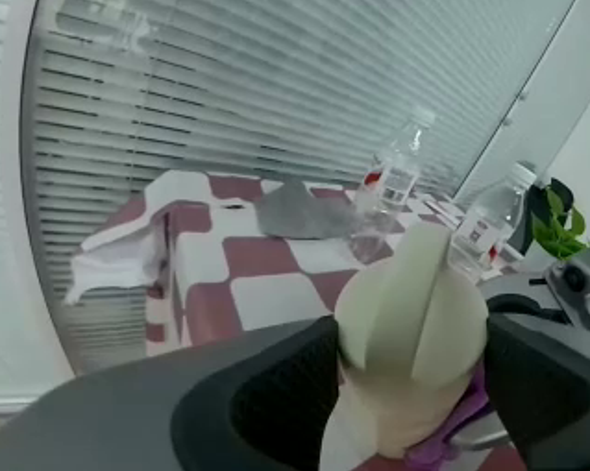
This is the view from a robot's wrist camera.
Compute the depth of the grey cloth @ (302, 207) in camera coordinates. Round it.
~17 in
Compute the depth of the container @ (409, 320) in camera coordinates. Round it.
~3 in
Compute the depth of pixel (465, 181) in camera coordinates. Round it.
~33 in
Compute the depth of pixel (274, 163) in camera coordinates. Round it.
~20 in
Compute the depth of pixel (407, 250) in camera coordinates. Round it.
~3 in
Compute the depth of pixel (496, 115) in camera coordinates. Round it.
~27 in
